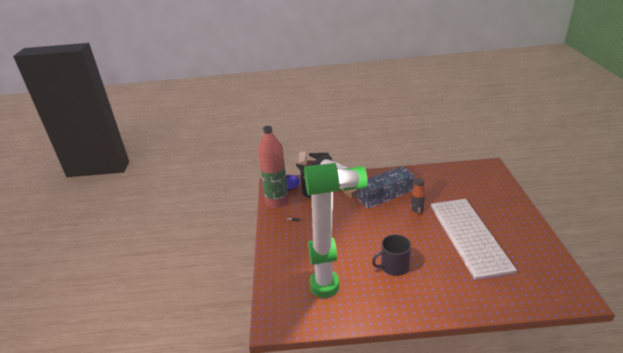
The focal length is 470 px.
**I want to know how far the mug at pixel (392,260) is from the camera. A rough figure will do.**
The mug at pixel (392,260) sits about 1.4 m away.

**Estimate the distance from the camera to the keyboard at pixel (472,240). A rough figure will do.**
The keyboard at pixel (472,240) sits about 1.5 m away.

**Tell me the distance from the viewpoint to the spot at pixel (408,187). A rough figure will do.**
About 1.7 m.

